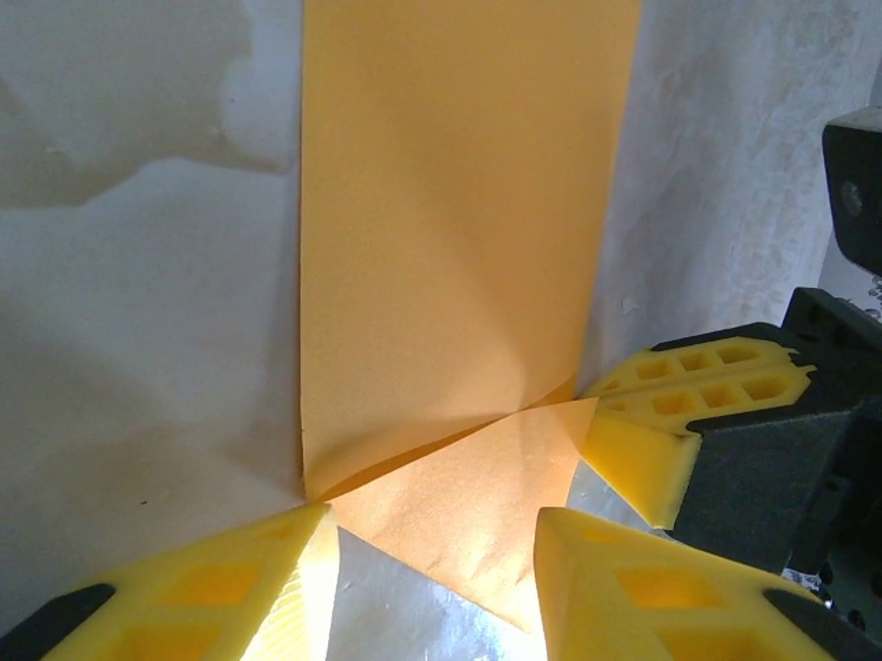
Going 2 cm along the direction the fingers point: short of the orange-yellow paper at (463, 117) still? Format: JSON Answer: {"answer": true}
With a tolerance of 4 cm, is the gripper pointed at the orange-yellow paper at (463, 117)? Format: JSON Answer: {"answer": false}
